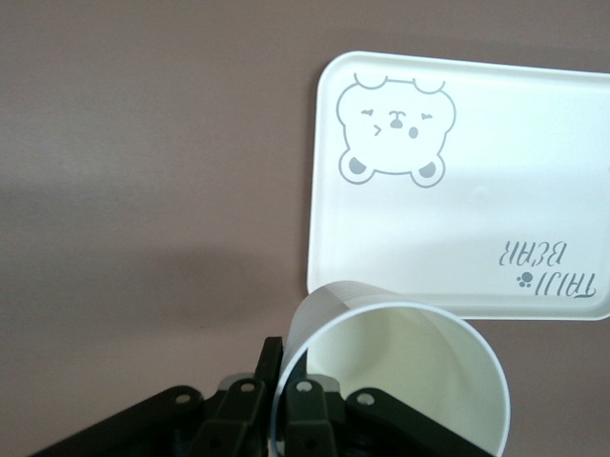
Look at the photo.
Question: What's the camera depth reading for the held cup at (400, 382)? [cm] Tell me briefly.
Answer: Estimated at 19.1 cm.

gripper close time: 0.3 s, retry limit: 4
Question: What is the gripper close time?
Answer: 0.3 s

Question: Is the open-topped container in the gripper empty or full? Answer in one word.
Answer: Empty

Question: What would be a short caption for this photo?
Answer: Gripper holding a cup beside a bear tray

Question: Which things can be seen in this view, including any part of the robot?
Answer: Cup, tray, gripper, tabletop

